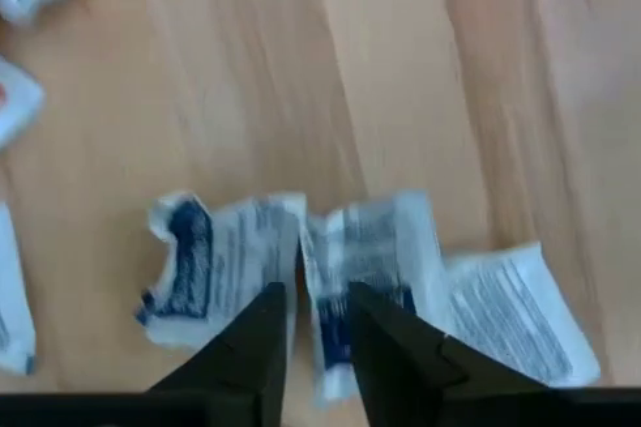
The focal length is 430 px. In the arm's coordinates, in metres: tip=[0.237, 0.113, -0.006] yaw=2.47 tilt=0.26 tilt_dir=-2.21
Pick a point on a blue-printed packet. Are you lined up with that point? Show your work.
Blue-printed packet: at (370, 243)
Where the gripper would land: (326, 302)
Gap right in the picture ≈ 0.011 m
Gap up in the picture ≈ 0.015 m
Picture right, in the arm's axes = (cos(yaw), sin(yaw)) = (cos(2.47), sin(2.47)) = (-0.783, 0.622)
Picture up, in the arm's axes = (-sin(yaw), cos(yaw)) = (-0.622, -0.783)
Move = gap right * picture right + gap up * picture up = 0.011 * (-0.783, 0.622) + 0.015 * (-0.622, -0.783) = (-0.018, -0.005) m
Target = tip + move = (0.237, 0.113) + (-0.018, -0.005) = (0.219, 0.108) m
Length of the move = sqrt((-0.018)^2 + (-0.005)^2) = 0.019 m
Lined up (within 0.02 m)? 0.019 < 0.02, so yes
